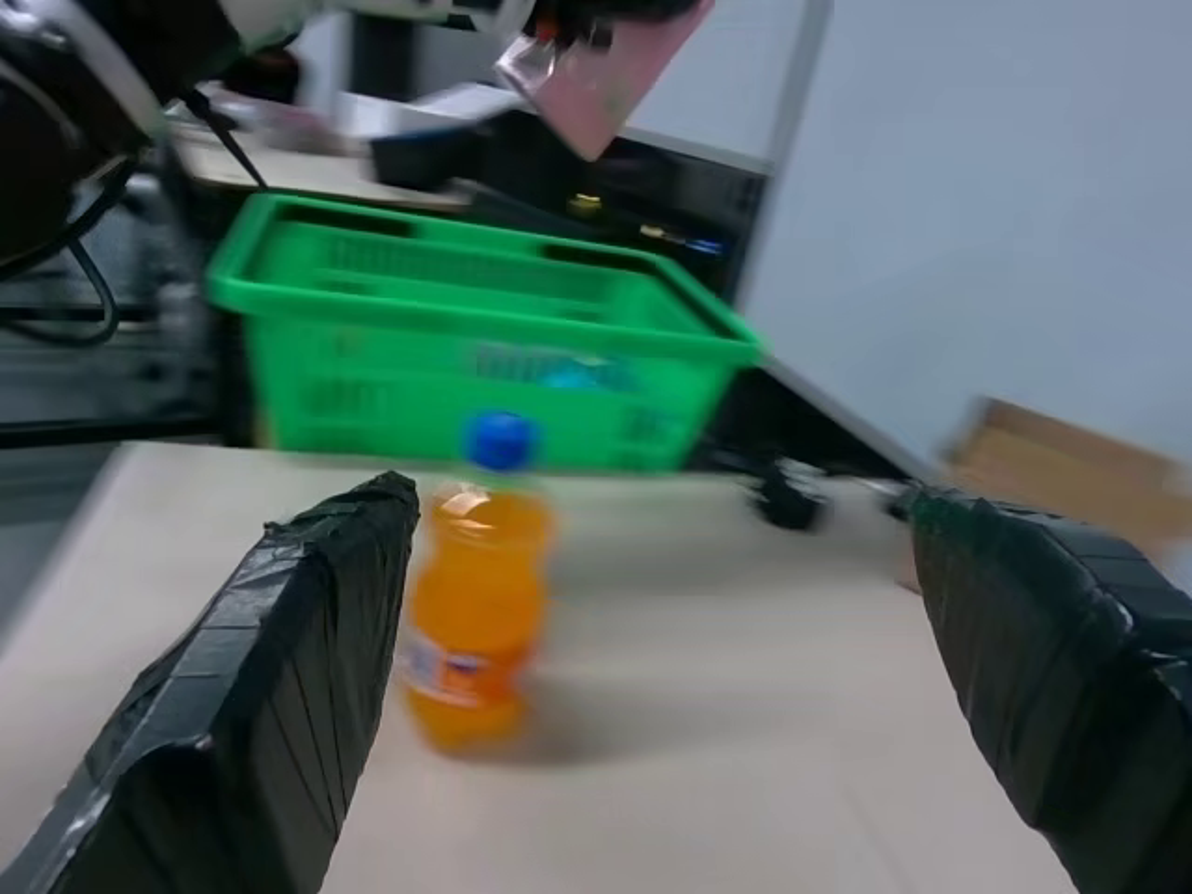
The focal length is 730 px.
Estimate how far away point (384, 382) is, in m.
0.52
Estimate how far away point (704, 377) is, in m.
0.56
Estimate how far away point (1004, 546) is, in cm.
7.9
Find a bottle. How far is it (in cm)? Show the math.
Pixel: (477, 596)
Edge pixels: (423, 572), (544, 595)
Span in the image = √((544 − 423)² + (595 − 572)²) = 123 px
Actual span ≈ 5.0 cm
Depth = focal length × actual span / span in the image = 730 × 5.0 / 123 = 29.7 cm
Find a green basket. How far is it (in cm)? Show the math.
Pixel: (386, 367)
Edge pixels: (245, 315), (722, 391)
Span in the image = √((722 − 245)² + (391 − 315)²) = 483 px
Actual span ≈ 34.5 cm
Depth = focal length × actual span / span in the image = 730 × 34.5 / 483 = 52.1 cm
